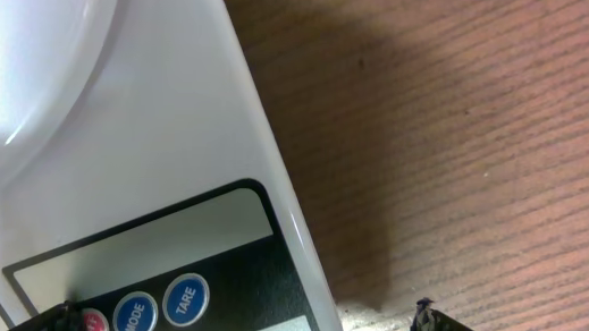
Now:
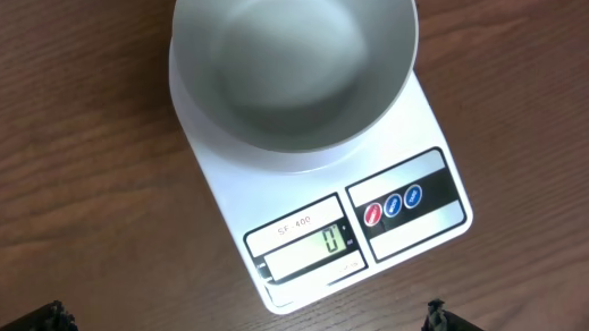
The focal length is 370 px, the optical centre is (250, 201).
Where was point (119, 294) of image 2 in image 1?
out of view
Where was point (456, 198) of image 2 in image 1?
[299, 313]
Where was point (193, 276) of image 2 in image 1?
out of view
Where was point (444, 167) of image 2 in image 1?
[268, 233]
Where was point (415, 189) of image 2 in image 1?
[192, 286]
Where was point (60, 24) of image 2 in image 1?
out of view
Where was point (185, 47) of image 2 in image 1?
out of view
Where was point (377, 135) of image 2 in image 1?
[83, 136]
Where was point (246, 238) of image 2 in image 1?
out of view
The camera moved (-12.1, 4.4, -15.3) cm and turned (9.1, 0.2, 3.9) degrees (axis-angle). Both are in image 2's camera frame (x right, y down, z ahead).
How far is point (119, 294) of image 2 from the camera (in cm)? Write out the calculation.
In image 1: out of view, so can't triangulate
Depth by eye: about 26.1 cm
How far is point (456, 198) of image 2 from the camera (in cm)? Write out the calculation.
In image 1: (299, 313)
Lens distortion: small
With the camera's turn undone = (299, 313) rotated by (-9.1, -0.2, -3.9) degrees = (311, 377)
Shift in y = 377 - 198 = 179 px
Pixels from centre = 377 - 201 = 176 px
Depth = (focal length * move down - pixels from centre * move ahead) / shift = (370 * 4.4 - 176 * (-15.3)) / 179 = (1628 - (-2692.8)) / 179 = 4320.8 / 179 = 24.1 cm
